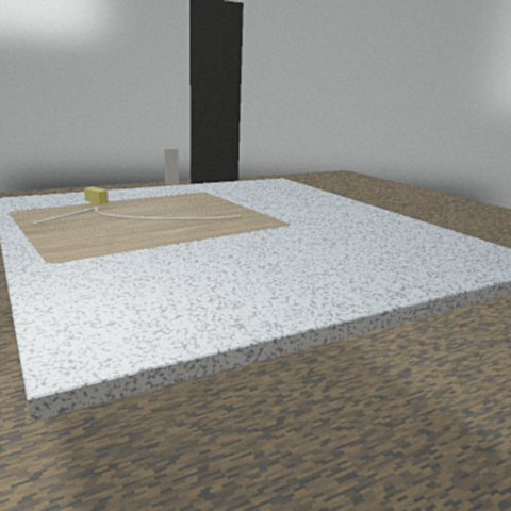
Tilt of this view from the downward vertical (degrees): 71°
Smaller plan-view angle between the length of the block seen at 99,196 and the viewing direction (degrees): 56°
